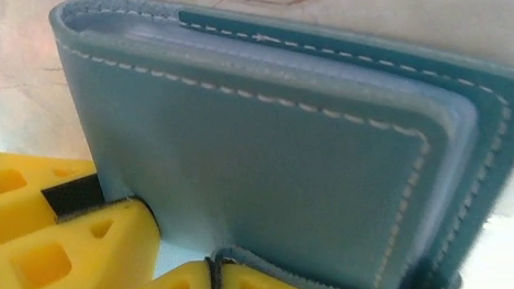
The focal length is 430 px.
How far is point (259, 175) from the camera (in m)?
0.073
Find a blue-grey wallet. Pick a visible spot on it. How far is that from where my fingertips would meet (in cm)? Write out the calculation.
Where the fingertips would meet: at (216, 287), depth ~ 9.3 cm
Blue-grey wallet: at (338, 160), depth ~ 6.3 cm
Forward = object depth - fingertip depth = 6.3 - 9.3 = -3.0 cm
Right of the fingertips ~ 1.7 cm
Down from the fingertips ~ -3.0 cm
Total distance = sqrt(forward**2 + right**2 + down**2) = sqrt((-3.0)**2 + 1.7**2 + (-3.0)**2) = 4.6 cm
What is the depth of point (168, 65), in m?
0.068
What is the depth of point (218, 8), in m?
0.077
